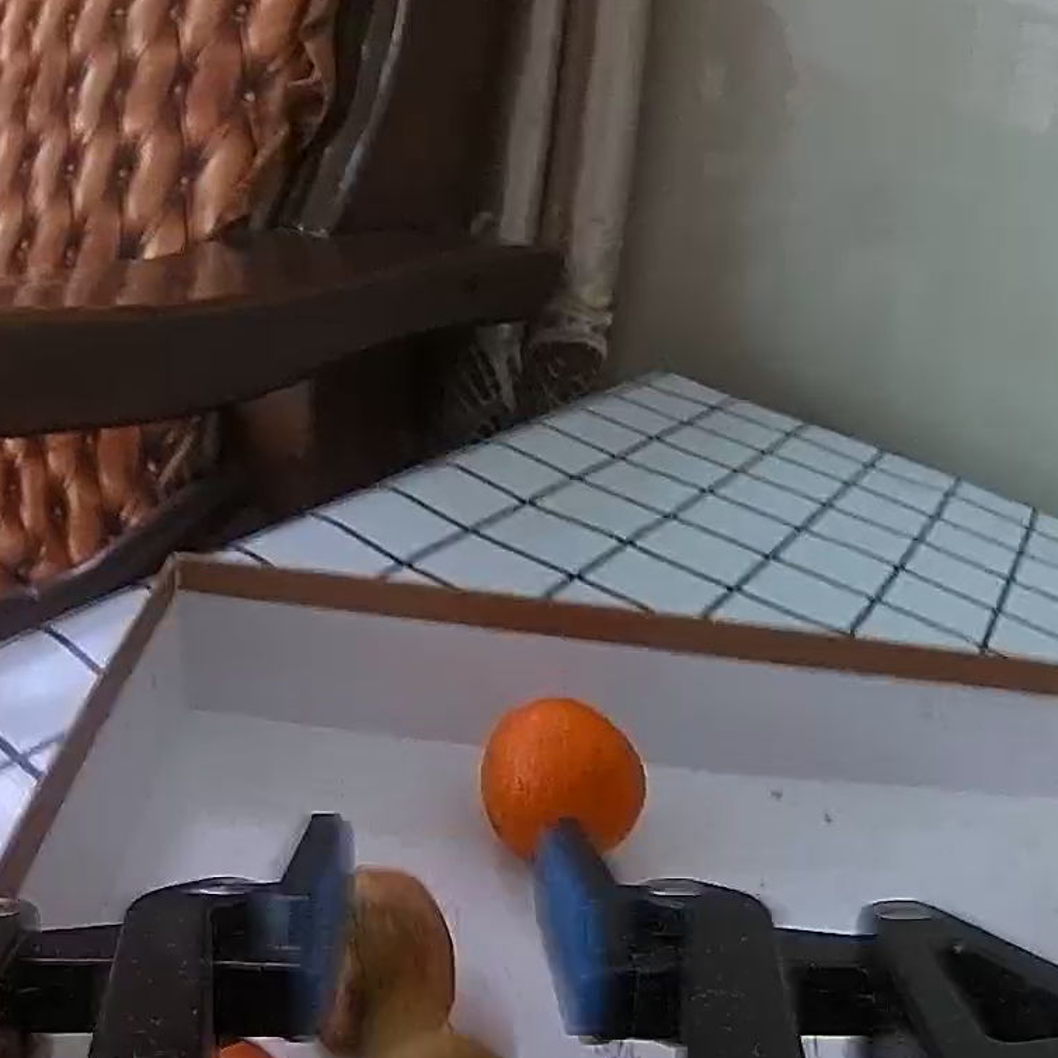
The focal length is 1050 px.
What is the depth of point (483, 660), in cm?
26.5
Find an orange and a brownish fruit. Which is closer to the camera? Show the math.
Orange: pixel (559, 757), depth: about 22.5 cm
Brownish fruit: pixel (394, 978), depth: about 18.0 cm
Compare the depths: 18.0 < 22.5
Answer: brownish fruit
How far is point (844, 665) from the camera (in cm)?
26.5
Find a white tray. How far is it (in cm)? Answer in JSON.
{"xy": [824, 775], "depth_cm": 27.7}
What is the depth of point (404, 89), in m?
0.52
